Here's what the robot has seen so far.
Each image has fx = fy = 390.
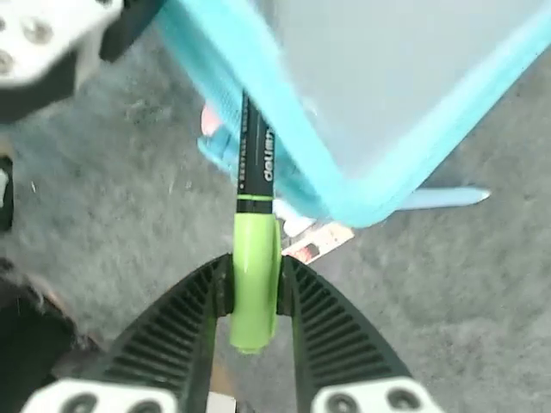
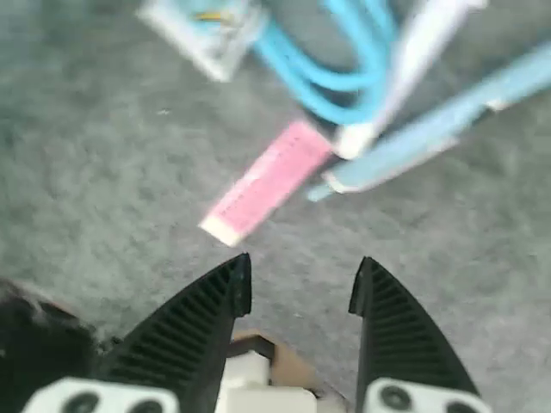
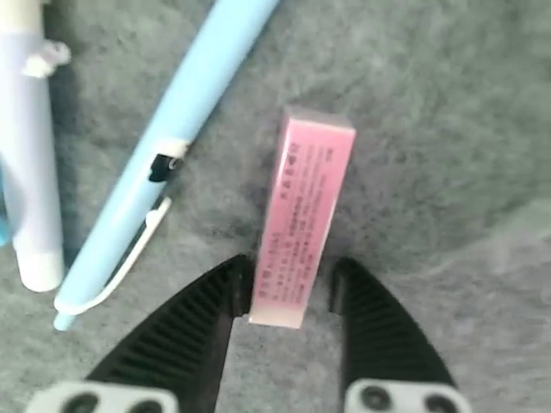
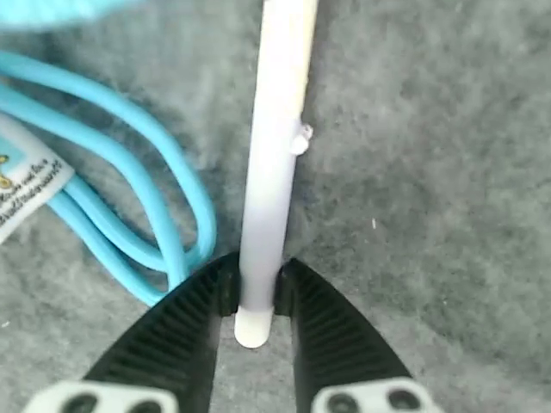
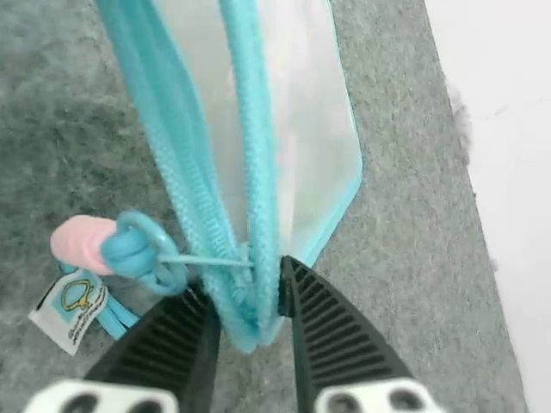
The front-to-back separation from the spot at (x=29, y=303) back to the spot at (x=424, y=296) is 6.3 inches.
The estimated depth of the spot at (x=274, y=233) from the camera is 4.7 inches.
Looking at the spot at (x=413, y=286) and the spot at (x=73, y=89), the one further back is the spot at (x=413, y=286).
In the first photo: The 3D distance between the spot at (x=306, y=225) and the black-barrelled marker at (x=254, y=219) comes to 4.5 inches.
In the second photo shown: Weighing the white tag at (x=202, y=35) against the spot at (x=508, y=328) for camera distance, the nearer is the white tag at (x=202, y=35).
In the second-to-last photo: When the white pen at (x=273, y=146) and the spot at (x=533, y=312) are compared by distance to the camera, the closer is the white pen at (x=273, y=146).
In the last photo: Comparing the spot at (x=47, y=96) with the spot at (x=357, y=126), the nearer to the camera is the spot at (x=47, y=96).
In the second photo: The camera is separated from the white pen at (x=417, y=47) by 5.1 inches.
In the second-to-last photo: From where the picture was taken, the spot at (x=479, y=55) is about 3.9 inches away.
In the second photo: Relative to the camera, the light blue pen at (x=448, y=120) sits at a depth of 5.5 inches.
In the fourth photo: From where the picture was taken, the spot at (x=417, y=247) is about 4.7 inches away.
